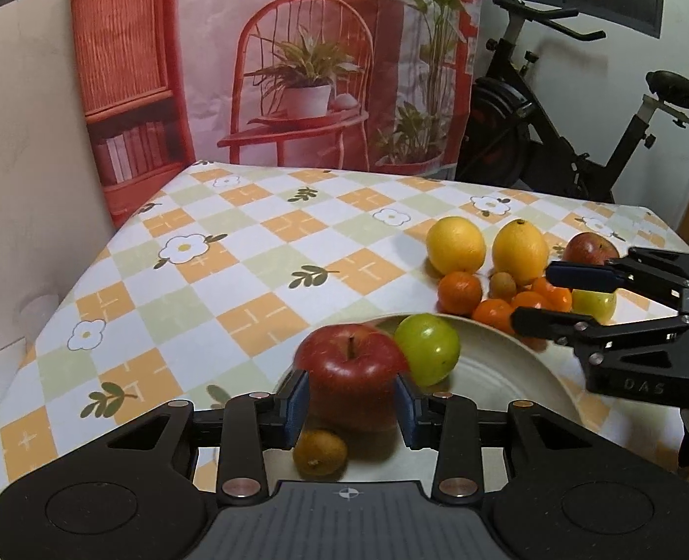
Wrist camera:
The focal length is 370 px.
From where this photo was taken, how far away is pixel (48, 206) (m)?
approximately 0.751 m

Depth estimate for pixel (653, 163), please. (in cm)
approximately 101.7 cm

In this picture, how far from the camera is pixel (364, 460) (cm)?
approximately 19.4 cm

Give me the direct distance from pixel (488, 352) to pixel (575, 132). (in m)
approximately 1.459 m

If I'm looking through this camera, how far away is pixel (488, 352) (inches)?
approximately 9.7 in

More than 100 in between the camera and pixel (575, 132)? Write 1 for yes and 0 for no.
0

